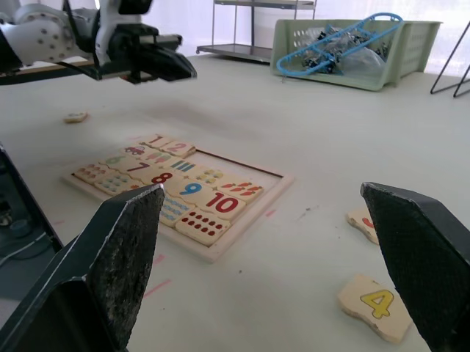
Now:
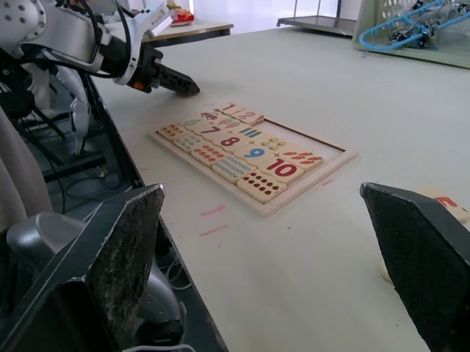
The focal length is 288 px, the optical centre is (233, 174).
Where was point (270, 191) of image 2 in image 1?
[214, 231]
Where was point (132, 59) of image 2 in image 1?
moved
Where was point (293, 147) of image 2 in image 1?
[231, 178]
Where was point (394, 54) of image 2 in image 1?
[309, 79]
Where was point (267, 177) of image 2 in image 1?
[208, 216]
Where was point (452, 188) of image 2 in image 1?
hidden
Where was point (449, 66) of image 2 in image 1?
[356, 88]
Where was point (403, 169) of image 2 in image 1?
[340, 190]
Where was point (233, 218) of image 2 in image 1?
[176, 269]
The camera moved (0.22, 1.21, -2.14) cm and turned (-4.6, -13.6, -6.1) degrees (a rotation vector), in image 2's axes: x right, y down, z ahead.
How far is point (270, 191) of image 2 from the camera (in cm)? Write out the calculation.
Same point in image 1: (214, 231)
Lens distortion: small
Corrected for the turn = (214, 231) rotated by (4.6, 13.6, 6.1) degrees = (278, 209)
Shift in y = 209 - 191 = 18 px
Pixels from centre = 209 - 174 = 35 px
Depth = (focal length × move down - pixels from centre × move ahead) / shift = (288 × 1.21 - 35 × (-2.14)) / 18 = (348.48 - (-74.9)) / 18 = 423.38 / 18 = 23.5 cm
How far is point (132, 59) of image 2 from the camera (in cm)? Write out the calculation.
Same point in image 1: it moved, so can't triangulate
Depth by eye ≈ 37.4 cm
